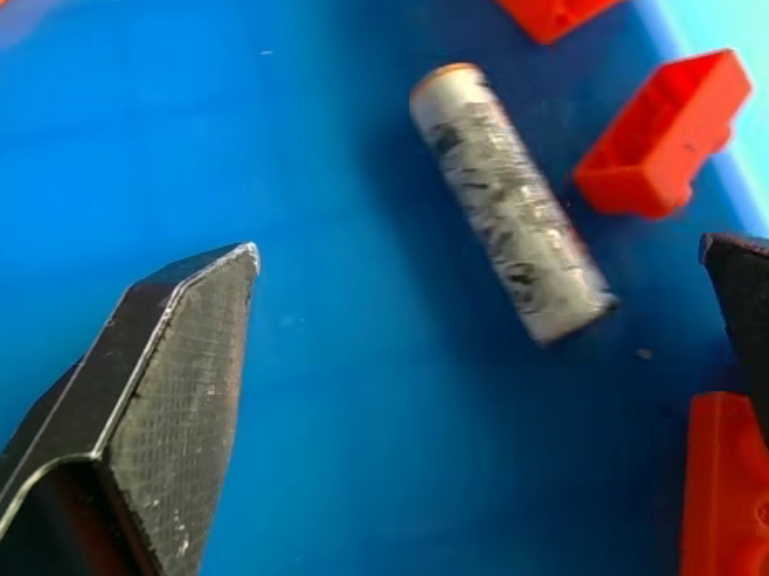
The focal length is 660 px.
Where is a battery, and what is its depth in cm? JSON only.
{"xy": [509, 203], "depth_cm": 10.6}
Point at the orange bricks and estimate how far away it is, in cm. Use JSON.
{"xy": [660, 134], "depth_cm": 10.8}
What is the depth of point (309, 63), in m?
0.130
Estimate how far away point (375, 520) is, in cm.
9.8
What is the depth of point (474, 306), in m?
0.113
